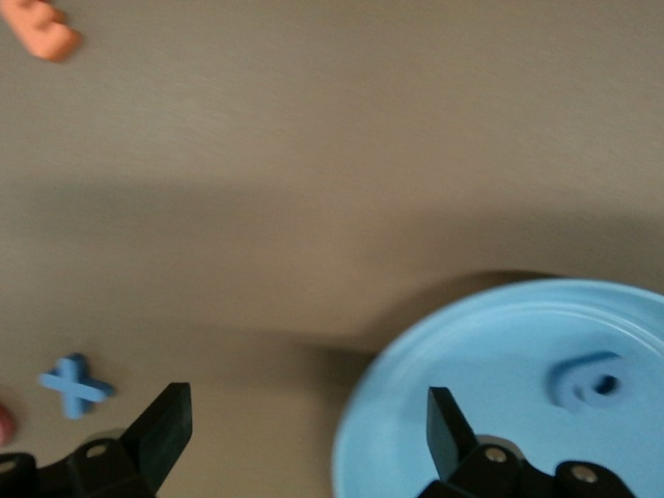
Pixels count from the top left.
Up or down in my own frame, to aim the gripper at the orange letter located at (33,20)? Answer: up
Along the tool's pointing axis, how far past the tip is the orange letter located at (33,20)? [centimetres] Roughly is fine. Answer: about 3 centimetres
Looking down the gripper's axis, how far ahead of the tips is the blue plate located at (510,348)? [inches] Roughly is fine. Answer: about 1 inch
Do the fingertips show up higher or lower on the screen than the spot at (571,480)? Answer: higher
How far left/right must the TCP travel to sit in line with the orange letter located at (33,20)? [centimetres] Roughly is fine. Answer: left: 13 centimetres
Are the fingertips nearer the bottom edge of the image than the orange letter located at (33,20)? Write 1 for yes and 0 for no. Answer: 1
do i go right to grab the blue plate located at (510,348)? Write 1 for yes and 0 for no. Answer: 1
